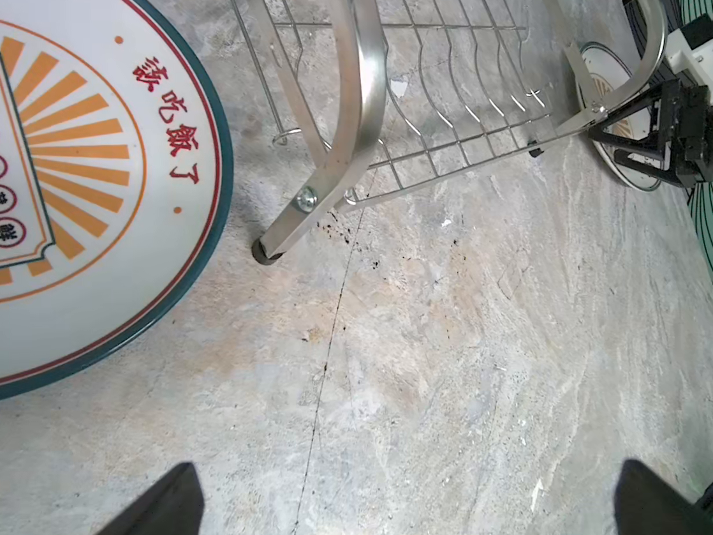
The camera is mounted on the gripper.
Counting only the direction the gripper points, the cream plate at pixel (19, 159) is ahead of the jaw tips by 13 cm.
The off-center distance of the cream plate at pixel (19, 159) from the gripper centerline is 17 cm to the left.
